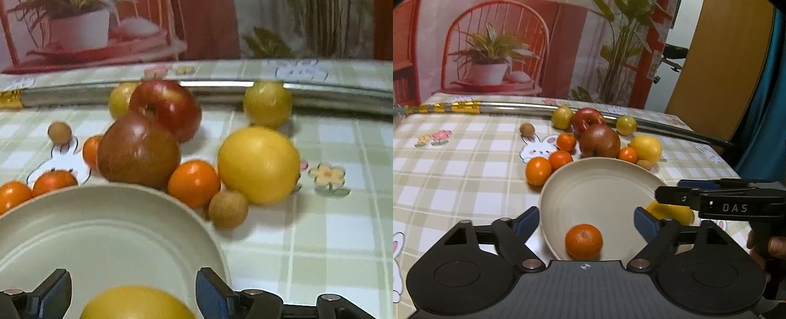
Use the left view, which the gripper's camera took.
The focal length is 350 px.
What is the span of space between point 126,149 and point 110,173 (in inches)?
0.98

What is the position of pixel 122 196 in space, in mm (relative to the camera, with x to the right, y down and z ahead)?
(-56, 28, 268)

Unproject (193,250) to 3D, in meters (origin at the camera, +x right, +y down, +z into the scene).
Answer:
(-0.001, 0.059, 0.227)

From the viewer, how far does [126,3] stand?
0.70 meters

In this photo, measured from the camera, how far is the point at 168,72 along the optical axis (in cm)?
51.5

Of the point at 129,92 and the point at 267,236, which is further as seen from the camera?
the point at 129,92

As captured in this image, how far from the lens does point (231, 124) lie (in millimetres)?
377

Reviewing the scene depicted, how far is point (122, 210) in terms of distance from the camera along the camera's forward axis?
10.53 inches

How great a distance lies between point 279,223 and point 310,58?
1.861 feet

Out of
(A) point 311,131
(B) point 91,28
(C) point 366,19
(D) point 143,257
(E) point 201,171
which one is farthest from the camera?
(B) point 91,28

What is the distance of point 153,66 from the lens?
21.50 inches

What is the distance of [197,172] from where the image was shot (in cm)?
26.4

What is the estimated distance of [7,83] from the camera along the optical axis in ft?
2.04

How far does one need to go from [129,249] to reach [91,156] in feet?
0.36

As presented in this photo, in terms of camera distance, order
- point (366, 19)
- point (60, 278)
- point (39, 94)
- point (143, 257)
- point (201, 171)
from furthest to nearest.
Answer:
point (366, 19) → point (39, 94) → point (201, 171) → point (143, 257) → point (60, 278)

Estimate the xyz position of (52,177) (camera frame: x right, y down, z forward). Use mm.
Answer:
(-120, 14, 282)

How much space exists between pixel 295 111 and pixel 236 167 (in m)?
0.16

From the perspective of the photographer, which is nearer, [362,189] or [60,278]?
[60,278]

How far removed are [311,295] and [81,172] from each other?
0.24 meters

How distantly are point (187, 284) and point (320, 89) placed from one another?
10.19 inches

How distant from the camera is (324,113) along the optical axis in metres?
0.37

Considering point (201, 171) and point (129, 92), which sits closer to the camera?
point (201, 171)

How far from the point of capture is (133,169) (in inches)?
10.47
